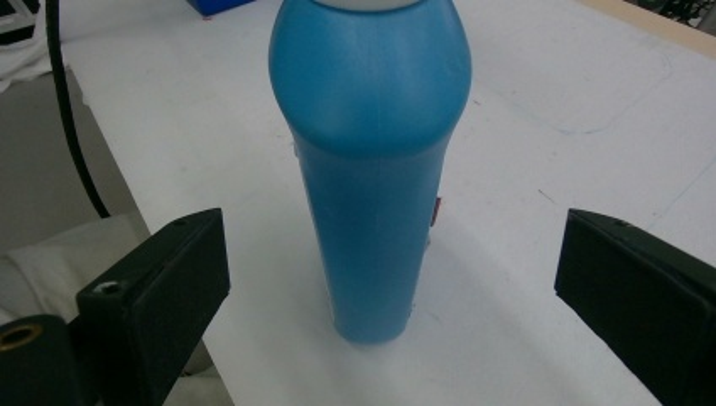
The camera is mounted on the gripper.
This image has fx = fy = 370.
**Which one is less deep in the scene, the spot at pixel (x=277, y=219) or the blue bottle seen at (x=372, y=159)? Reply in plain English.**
The nearer to the camera, of the spot at pixel (x=277, y=219) and the blue bottle seen at (x=372, y=159), is the blue bottle seen at (x=372, y=159).

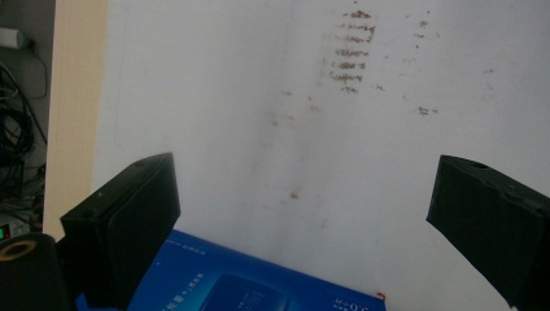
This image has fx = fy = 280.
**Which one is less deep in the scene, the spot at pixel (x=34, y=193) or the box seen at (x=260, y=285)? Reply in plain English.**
The nearer to the camera, of the spot at pixel (x=34, y=193) and the box seen at (x=260, y=285), is the box seen at (x=260, y=285).

